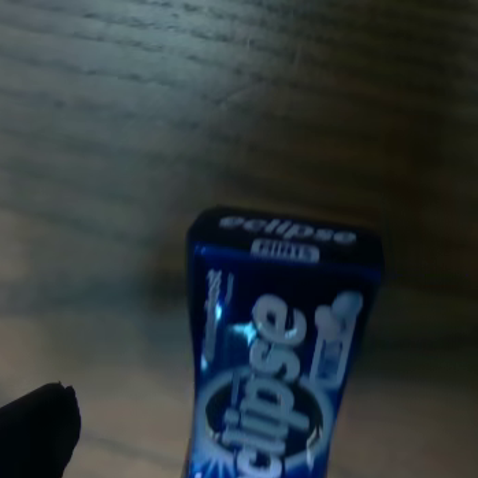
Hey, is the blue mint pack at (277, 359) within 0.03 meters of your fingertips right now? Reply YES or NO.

YES.

